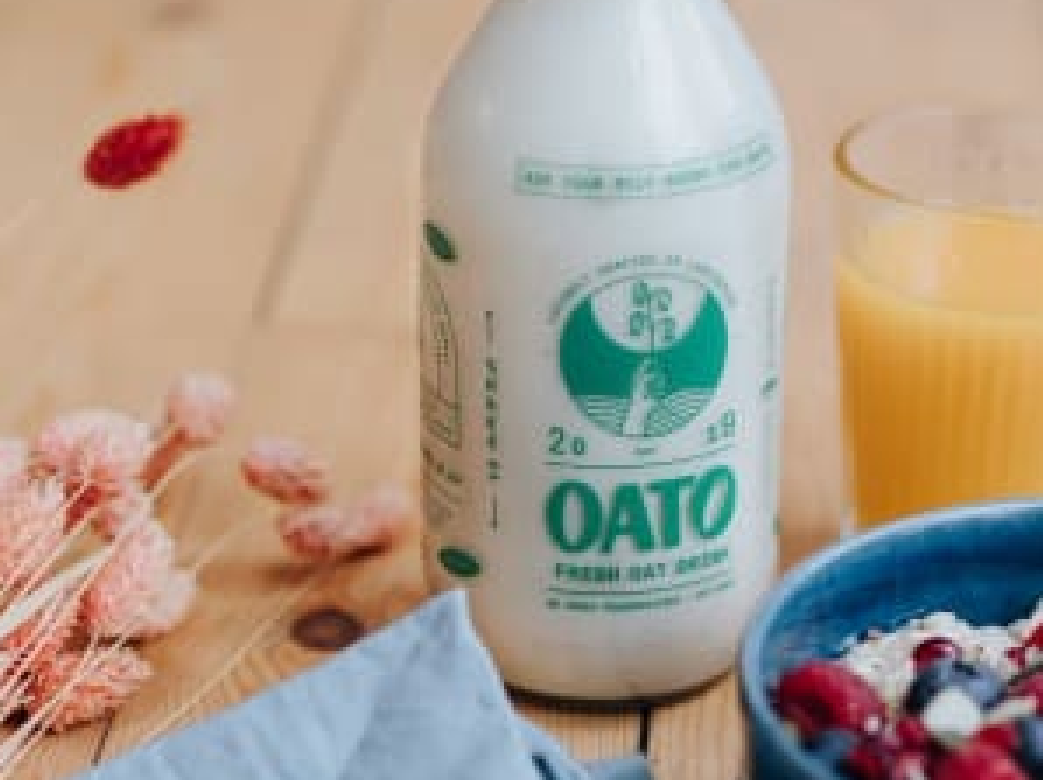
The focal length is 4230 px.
1. What's the distance from my viewpoint to the drinking glass near (988,302) in centimeters? No need to be exact.
94 cm
2. Range to the glass milk bottle in centimeters? No need to be exact.
85 cm
3. Has the point at (477,449) got more than 36 cm of space between it and the camera? Write 1 for yes and 0 for no.
1
4. What distance separates the point at (141,634) from the camera in centimeters? No need to be exact.
93 cm
